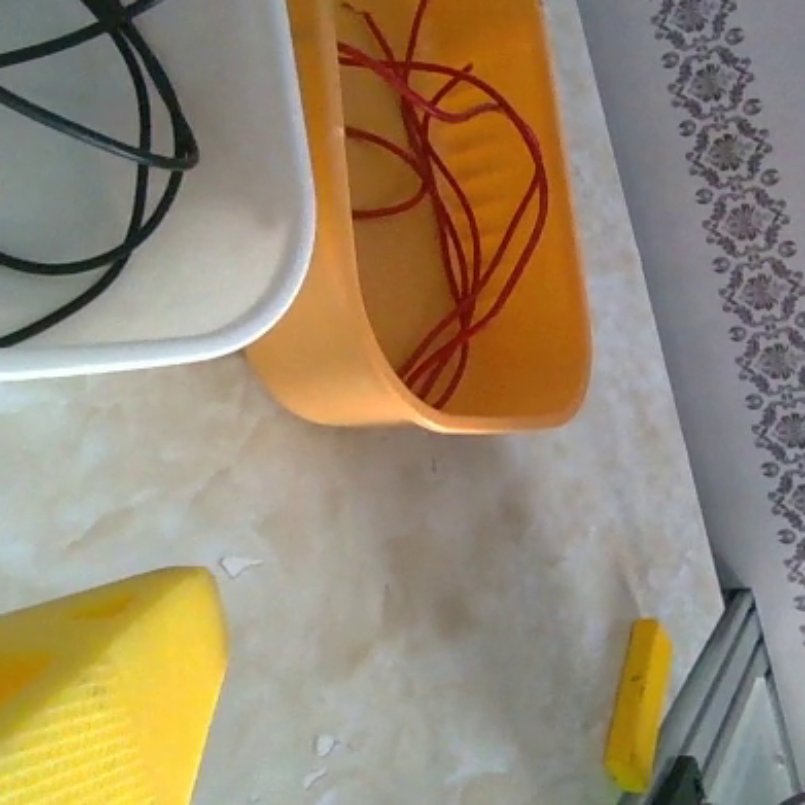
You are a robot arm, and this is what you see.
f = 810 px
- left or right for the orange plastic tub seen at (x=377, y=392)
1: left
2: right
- 1
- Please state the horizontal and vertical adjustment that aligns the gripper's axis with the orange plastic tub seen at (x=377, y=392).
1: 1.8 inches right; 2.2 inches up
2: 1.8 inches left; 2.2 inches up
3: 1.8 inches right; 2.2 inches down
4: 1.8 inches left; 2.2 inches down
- 4
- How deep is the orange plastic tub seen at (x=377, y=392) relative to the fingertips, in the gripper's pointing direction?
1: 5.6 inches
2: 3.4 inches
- 1
